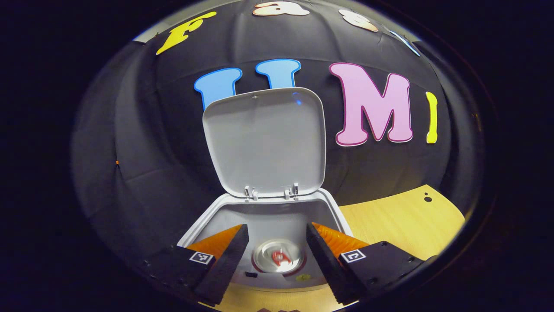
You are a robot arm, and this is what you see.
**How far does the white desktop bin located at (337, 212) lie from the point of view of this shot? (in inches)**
about 7.1 in

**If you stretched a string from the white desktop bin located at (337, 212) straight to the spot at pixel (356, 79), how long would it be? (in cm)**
about 42.7 cm

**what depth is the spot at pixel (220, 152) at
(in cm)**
about 21.9 cm

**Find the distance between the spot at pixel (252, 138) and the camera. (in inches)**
about 8.2 in

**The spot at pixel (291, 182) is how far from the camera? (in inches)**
about 9.7 in

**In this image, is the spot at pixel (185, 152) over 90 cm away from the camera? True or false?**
false

